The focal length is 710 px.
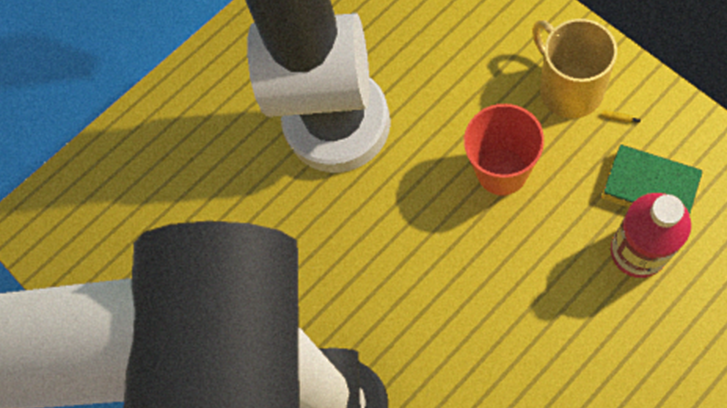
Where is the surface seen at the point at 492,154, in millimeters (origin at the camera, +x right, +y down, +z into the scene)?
(164, -62, 882)

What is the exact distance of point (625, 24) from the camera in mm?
1400

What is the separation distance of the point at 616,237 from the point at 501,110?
19.7cm

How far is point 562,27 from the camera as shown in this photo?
2.730 feet

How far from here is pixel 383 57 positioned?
0.961 m

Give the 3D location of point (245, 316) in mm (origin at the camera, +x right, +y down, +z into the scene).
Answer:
(-52, 51, 323)

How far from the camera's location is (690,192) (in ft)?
2.626

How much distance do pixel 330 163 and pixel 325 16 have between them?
0.715 feet

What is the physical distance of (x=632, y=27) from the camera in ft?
4.562

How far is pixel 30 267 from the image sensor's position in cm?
93.9

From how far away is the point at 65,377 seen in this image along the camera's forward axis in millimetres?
349

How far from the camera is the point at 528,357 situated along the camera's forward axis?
79.1 centimetres
